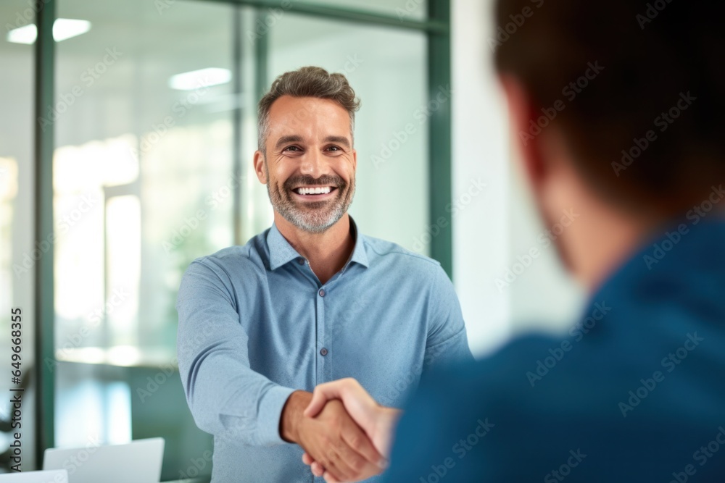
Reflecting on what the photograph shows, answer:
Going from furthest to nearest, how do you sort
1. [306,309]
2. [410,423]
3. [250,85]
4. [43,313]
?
[250,85]
[43,313]
[306,309]
[410,423]

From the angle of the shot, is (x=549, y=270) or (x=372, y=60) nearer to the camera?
(x=549, y=270)

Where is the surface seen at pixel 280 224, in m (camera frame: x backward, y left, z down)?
(-2.27, 0.22, -0.05)

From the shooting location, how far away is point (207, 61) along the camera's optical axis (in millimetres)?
4191

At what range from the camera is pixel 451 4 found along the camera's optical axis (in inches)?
199

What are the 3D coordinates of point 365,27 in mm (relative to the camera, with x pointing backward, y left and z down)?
(-4848, -15, -1249)

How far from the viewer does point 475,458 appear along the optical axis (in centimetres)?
49

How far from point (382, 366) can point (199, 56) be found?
2558mm

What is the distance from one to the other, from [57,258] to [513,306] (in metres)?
3.50

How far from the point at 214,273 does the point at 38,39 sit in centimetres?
221

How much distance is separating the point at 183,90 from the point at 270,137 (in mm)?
1948

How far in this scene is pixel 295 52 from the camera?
4520 mm

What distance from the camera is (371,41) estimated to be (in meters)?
4.88

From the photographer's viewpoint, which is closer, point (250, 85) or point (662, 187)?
point (662, 187)

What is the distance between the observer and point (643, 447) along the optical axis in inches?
18.4

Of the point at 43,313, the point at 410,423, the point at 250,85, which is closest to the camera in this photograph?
the point at 410,423

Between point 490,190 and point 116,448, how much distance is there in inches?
123

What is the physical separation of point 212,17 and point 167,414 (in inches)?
78.4

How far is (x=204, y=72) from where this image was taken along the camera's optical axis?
4.16 meters

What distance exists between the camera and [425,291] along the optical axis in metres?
2.20

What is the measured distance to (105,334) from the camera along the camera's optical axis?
3.80 meters

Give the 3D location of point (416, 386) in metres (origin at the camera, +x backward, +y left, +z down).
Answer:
(-0.53, -0.03, 0.09)

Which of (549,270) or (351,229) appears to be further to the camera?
(351,229)
